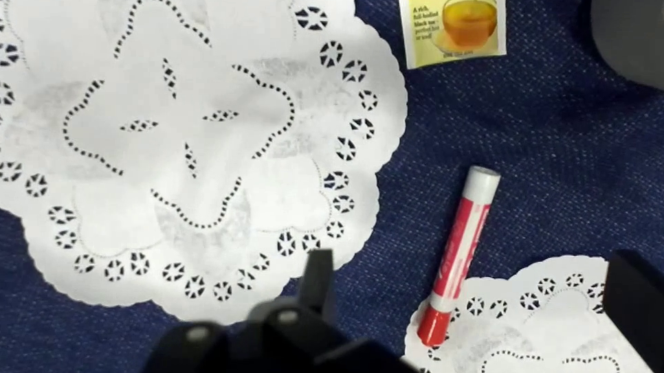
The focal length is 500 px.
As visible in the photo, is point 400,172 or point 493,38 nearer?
point 493,38

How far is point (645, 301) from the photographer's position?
0.423 ft

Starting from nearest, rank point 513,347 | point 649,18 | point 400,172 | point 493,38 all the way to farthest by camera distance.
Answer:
point 649,18
point 493,38
point 400,172
point 513,347

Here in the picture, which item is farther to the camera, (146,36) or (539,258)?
(539,258)

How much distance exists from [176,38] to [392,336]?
8.48 inches

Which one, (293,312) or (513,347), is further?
(513,347)

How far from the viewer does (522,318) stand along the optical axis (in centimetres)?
31.8

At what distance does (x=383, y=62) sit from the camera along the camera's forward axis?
0.268 meters

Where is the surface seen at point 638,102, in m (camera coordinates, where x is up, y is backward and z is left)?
(0.049, -0.280, -0.176)

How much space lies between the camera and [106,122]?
284mm

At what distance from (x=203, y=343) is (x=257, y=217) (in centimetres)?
19.4

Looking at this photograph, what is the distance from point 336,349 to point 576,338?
28.9cm

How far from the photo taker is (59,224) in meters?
0.302

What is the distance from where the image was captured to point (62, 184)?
295 millimetres

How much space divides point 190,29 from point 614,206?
0.264 m

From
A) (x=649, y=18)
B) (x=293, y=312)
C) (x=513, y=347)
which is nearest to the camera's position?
(x=293, y=312)

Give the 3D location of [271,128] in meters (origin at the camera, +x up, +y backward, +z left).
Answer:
(0.031, -0.283, 0.033)

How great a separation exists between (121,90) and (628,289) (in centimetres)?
25.4

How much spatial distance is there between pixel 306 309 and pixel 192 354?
0.096 feet

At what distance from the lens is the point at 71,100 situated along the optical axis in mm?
281

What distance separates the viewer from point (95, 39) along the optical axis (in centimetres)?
27.2

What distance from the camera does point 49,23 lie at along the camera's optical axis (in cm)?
27.1

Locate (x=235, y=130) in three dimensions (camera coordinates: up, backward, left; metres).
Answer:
(0.031, -0.284, 0.052)
